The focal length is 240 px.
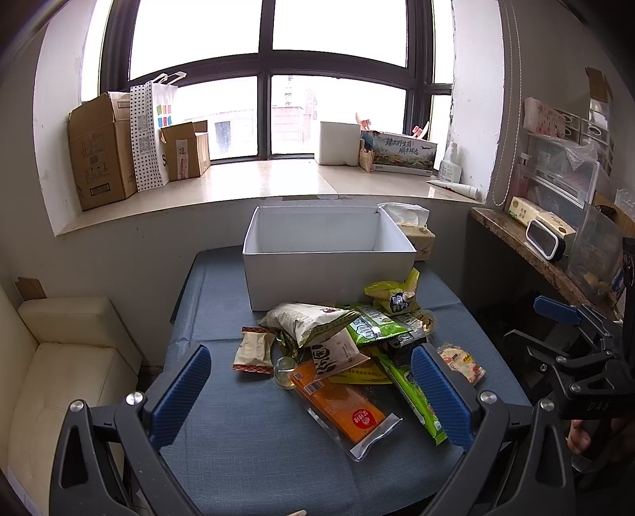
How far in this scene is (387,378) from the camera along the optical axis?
0.295 metres

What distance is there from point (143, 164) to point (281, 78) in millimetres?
683

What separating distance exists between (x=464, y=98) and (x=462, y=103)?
24mm

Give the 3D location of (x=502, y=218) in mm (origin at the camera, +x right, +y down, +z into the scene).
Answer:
(634, -188, 619)

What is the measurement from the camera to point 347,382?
0.287 metres

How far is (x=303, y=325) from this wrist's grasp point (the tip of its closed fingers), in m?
0.132

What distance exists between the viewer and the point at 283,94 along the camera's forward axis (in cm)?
85.6

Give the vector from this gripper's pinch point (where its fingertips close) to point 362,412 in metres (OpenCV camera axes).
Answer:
(0.059, 0.128, 0.123)

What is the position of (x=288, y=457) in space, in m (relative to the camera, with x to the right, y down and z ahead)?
(-0.029, 0.217, 0.232)

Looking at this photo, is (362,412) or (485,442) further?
(362,412)

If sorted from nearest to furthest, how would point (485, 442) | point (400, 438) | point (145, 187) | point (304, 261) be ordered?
point (485, 442) → point (400, 438) → point (304, 261) → point (145, 187)

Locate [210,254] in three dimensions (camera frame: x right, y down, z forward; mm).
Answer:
(-262, -54, 586)

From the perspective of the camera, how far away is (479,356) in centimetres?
34.5

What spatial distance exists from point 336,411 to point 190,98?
120.9 cm

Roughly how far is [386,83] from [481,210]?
0.748m

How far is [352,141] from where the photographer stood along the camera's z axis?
0.844 meters

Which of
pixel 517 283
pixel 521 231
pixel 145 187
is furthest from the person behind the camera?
pixel 517 283

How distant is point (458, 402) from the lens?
6.5 centimetres

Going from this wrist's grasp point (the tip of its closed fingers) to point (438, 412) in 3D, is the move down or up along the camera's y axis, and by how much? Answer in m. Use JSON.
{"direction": "down", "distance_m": 0.021}

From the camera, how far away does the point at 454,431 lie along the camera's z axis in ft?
0.207

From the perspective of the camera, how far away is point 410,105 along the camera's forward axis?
0.924 metres

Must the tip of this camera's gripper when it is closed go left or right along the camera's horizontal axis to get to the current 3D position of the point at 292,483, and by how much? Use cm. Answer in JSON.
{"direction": "left", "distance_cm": 2.4}

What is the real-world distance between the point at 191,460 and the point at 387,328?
316 mm

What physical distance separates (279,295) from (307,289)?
50 millimetres

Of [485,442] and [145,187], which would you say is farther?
[145,187]

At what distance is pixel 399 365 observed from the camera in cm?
30.3

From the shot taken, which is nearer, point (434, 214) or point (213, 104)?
point (434, 214)
